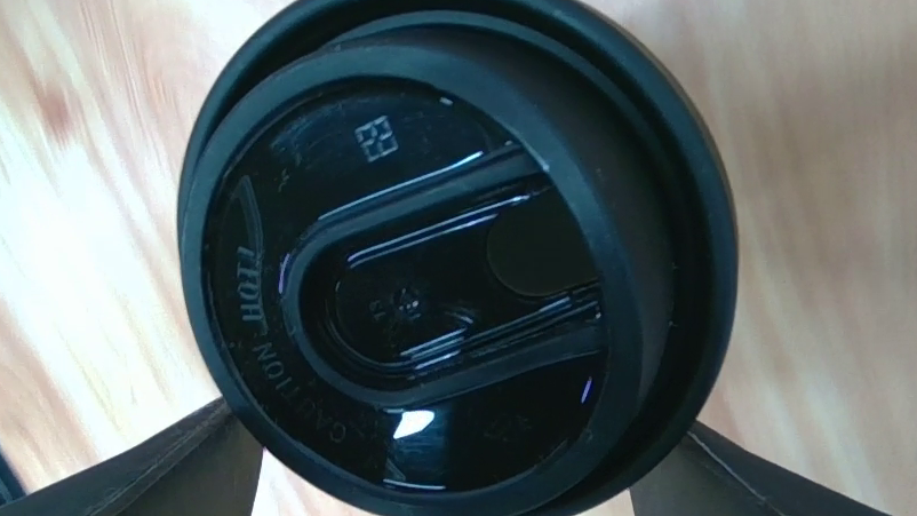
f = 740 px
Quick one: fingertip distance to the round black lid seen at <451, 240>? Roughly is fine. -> Close to 2 in.
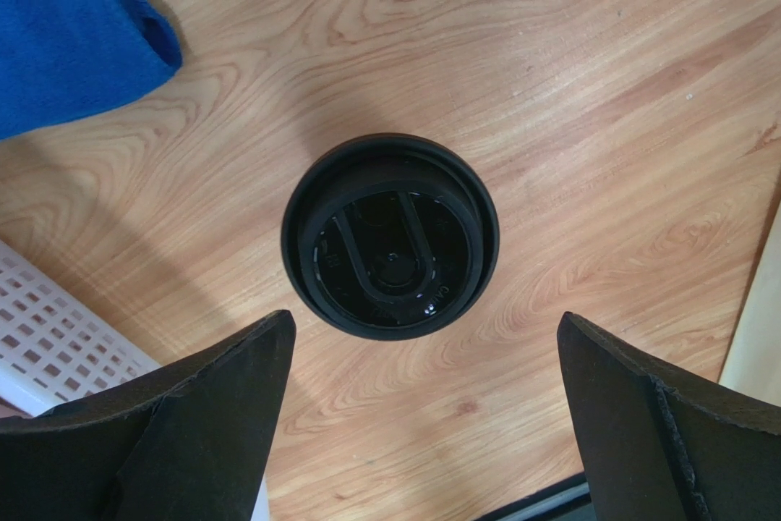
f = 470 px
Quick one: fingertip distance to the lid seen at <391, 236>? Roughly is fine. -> Close to 2 in.
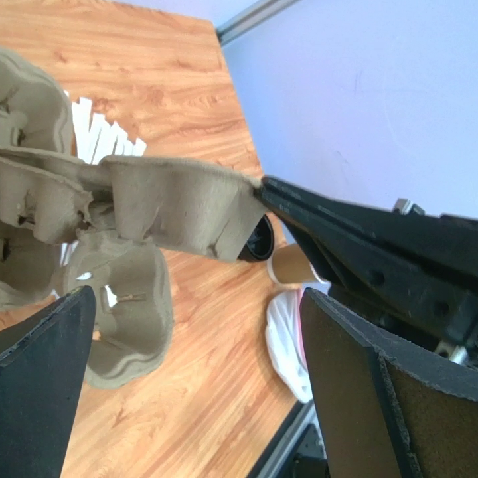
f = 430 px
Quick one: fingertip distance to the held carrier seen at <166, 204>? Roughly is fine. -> Close to 4 in.
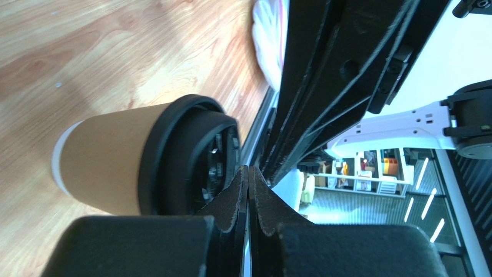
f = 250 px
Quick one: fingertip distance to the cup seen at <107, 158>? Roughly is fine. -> Close to 3 in.
